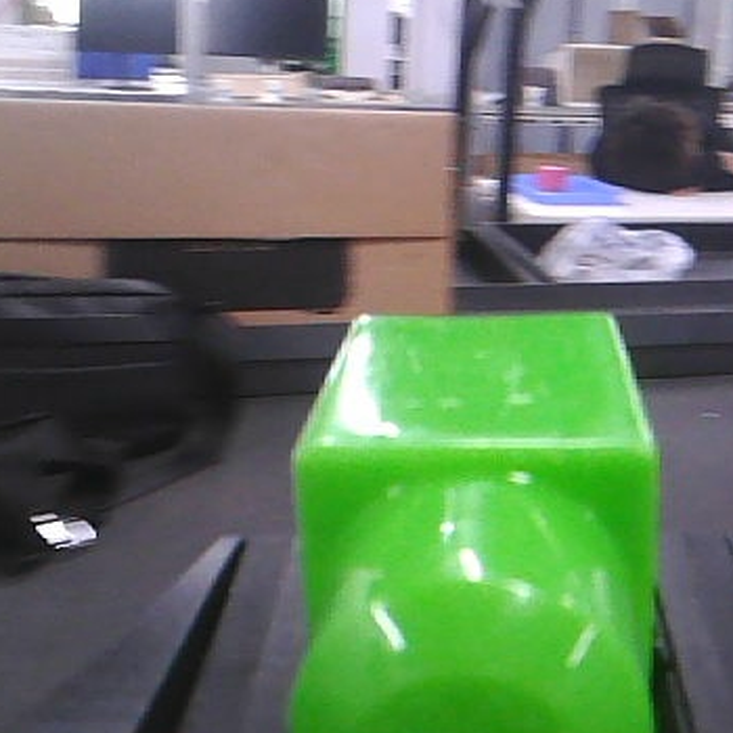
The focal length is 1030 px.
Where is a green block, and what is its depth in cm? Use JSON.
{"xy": [474, 545], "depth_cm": 8.6}
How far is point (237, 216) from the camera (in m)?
0.98
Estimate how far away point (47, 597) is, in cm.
67.3
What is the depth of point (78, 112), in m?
0.93
